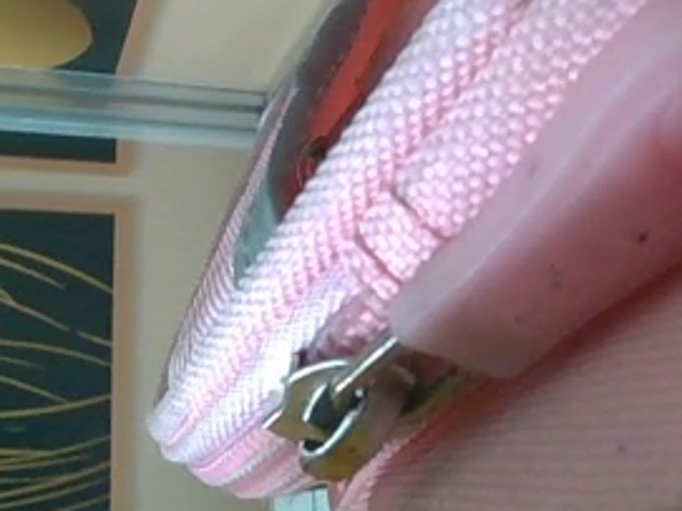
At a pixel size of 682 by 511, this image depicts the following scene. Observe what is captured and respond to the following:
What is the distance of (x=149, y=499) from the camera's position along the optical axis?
0.78 metres

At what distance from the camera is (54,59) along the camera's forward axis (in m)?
0.80

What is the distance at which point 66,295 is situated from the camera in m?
0.81

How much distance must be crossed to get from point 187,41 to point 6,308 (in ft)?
0.83

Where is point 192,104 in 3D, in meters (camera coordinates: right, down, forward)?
(-0.126, -0.129, 0.852)

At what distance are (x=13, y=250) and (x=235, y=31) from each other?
25.2 centimetres

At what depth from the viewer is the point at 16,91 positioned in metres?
0.81

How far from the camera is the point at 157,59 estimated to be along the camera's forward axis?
803 millimetres

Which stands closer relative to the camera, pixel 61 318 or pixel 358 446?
pixel 358 446

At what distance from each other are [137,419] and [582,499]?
759 mm

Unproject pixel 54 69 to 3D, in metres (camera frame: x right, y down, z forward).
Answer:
(-0.232, -0.151, 0.815)

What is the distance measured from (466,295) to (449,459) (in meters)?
0.02

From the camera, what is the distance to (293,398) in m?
0.08

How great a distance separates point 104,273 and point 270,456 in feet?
2.48

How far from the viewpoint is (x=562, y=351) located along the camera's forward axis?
0.248ft

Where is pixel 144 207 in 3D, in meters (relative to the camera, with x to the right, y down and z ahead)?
(-0.163, -0.040, 0.841)

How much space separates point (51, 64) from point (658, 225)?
2.607ft

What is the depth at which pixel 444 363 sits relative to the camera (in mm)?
77

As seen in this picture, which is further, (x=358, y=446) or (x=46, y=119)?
(x=46, y=119)

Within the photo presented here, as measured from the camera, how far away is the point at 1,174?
81.9 centimetres
